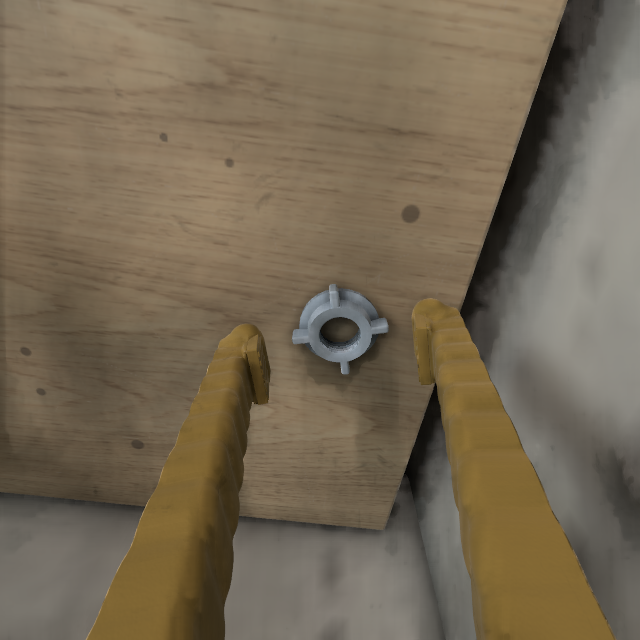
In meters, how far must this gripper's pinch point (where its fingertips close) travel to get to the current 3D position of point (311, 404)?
0.10

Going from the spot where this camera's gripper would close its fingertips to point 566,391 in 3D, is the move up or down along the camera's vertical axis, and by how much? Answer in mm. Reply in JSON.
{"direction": "down", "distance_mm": 25}

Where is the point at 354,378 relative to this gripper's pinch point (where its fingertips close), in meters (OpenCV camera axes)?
(0.015, 0.031, 0.063)

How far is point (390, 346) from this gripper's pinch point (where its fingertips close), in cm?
6.4

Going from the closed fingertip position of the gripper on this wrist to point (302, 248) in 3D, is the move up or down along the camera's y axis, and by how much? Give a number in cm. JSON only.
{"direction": "up", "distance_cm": 6.3}

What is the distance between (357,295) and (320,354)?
1.95 inches

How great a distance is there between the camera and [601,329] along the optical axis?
7.58 inches

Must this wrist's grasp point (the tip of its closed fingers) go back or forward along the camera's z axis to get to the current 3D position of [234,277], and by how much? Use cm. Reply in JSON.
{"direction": "forward", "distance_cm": 2.5}

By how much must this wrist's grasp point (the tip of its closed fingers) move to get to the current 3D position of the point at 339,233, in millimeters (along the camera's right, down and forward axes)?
(1, -71, 9)

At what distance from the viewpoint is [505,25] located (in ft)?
0.63

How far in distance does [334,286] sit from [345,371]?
65 mm

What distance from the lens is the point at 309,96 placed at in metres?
0.21

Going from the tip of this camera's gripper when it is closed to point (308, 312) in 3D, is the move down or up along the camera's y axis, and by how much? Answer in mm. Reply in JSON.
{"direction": "up", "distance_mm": 21}

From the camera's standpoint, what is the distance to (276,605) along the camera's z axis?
31.7 centimetres

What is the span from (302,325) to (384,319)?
0.192ft

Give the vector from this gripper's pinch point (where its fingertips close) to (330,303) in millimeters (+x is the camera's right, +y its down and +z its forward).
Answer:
(-5, -27, 23)

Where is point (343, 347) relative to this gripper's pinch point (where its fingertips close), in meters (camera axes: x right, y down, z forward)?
(0.005, 0.005, 0.041)

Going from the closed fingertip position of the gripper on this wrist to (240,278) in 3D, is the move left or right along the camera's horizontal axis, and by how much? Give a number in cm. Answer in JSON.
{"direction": "left", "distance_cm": 6.7}

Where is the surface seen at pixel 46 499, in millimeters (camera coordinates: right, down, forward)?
(-271, 178, 371)

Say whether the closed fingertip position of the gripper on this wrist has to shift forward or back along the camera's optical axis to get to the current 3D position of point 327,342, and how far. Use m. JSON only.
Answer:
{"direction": "forward", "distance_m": 0.043}
